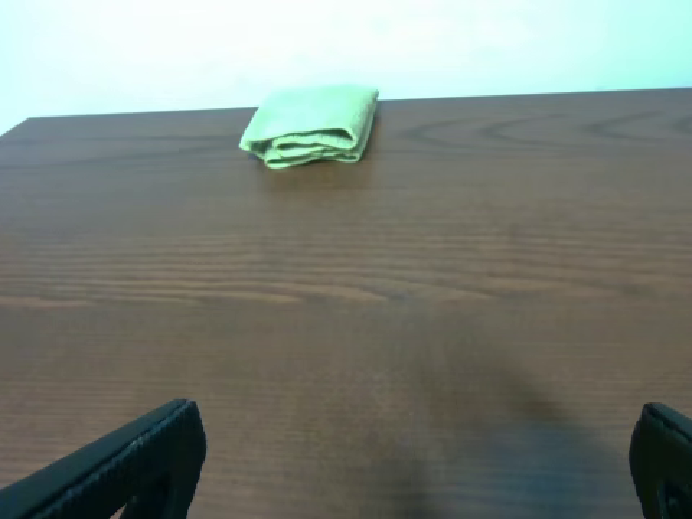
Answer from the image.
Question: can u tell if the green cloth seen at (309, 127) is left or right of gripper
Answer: left

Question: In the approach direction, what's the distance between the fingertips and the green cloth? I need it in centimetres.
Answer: 39.1 centimetres

